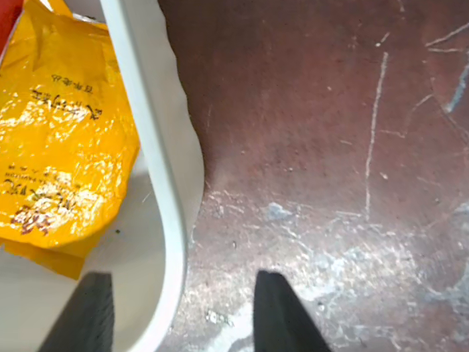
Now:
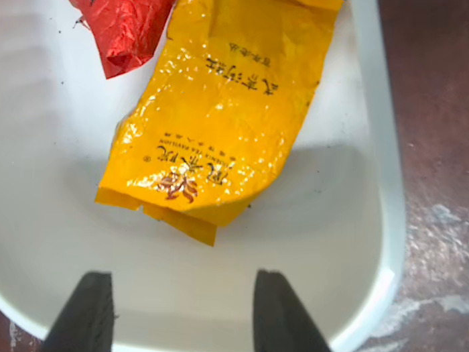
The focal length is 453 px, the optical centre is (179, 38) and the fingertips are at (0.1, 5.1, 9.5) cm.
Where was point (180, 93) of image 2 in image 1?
[15, 126]
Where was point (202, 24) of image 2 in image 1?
[27, 60]
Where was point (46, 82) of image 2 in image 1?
out of view
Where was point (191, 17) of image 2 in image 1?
[18, 55]
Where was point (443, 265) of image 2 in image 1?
[284, 258]
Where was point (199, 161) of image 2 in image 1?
[47, 192]
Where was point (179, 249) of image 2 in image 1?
[52, 286]
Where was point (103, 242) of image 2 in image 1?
out of view
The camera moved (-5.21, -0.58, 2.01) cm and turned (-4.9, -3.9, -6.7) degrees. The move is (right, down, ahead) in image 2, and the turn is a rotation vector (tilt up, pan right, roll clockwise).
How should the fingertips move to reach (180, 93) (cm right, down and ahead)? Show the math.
In image 1: (15, 126)
Lens distortion: small
Corrected for the turn = (15, 126) rotated by (4.9, 3.9, 6.7) degrees = (44, 68)
Disparity in x = 44 - 180 = -136 px
Pixels from centre = 44 - 179 = -135 px
Depth = (focal length * move right - pixels from centre * move ahead) / disparity = (453 * (-5.21) - (-135) * 2.01) / (-136) = (-2360.13 - (-271.35)) / (-136) = -2088.78 / (-136) = 15.4 cm
Right of the camera = (x - centre x) * depth / focal length = (180 - 179) * 15.4 / 453 = 0.0 cm
Down from the camera = (y - centre y) * depth / focal length = (93 - 38) * 15.4 / 453 = 1.9 cm
From the fingertips = (right, down, depth) - fingertips = (0.0, 1.9, 15.4) - (0.1, 5.1, 9.5) = (-0.1, -3.2, 5.9) cm
Between the fingers? no
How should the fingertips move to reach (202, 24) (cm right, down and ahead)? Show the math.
In image 1: (27, 60)
Lens distortion: small
Corrected for the turn = (27, 60) rotated by (4.9, 3.9, 6.7) degrees = (61, 5)
Disparity in x = 61 - 202 = -141 px
Pixels from centre = 61 - 179 = -118 px
Depth = (focal length * move right - pixels from centre * move ahead) / disparity = (453 * (-5.21) - (-118) * 2.01) / (-141) = (-2360.13 - (-237.18)) / (-141) = -2122.95 / (-141) = 15.1 cm
Right of the camera = (x - centre x) * depth / focal length = (202 - 179) * 15.1 / 453 = 0.8 cm
Down from the camera = (y - centre y) * depth / focal length = (24 - 38) * 15.1 / 453 = -0.5 cm
From the fingertips = (right, down, depth) - fingertips = (0.8, -0.5, 15.1) - (0.1, 5.1, 9.5) = (0.7, -5.6, 5.6) cm
Between the fingers? no
